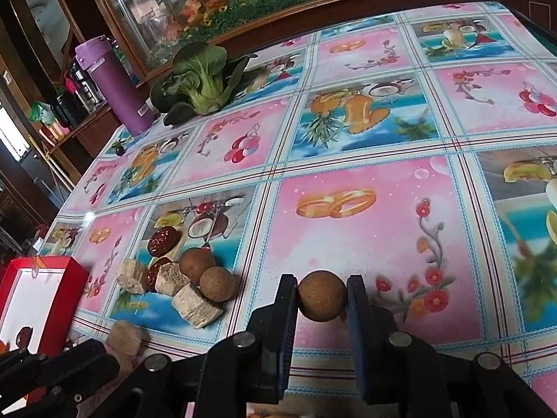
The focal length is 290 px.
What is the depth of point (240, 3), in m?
1.039
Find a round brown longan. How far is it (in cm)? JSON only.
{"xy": [323, 296], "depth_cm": 11.0}
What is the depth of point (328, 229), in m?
0.184
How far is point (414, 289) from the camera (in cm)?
14.2
